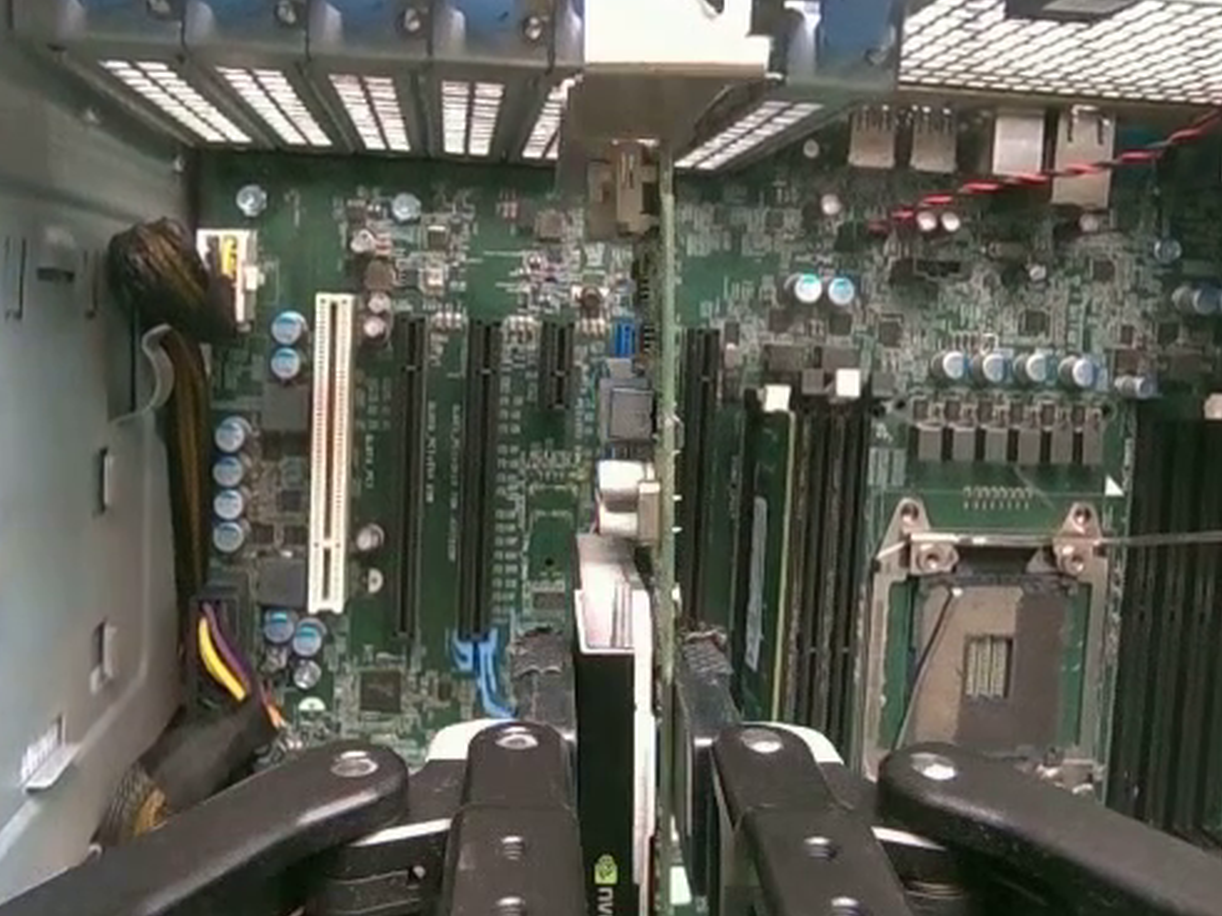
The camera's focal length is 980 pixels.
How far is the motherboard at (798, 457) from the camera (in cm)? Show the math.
Actual size ≈ 27.4 cm
Endpoints: (217, 434), (1134, 471)
Size in pixels = √((1134 - 217)² + (471 - 434)²) = 918 px
Distance = focal length · actual size / size in pixels = 980 · 27.4 / 918 = 29.3 cm
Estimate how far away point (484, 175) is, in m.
0.275
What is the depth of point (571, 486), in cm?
28.3
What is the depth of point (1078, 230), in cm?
29.0
